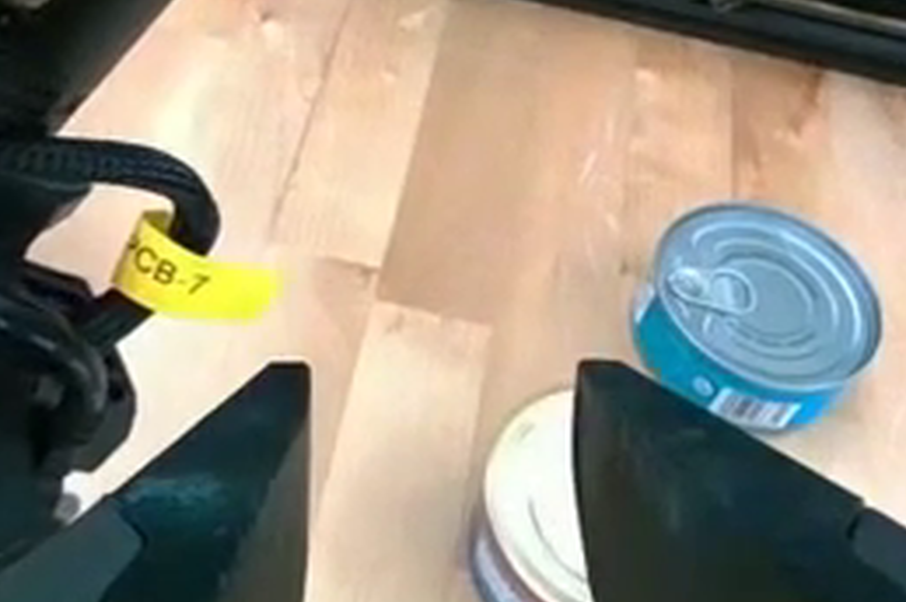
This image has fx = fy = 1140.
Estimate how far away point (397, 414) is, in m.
0.406
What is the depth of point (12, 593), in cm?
6.3
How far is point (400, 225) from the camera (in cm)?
46.3
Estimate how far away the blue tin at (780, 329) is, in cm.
39.5
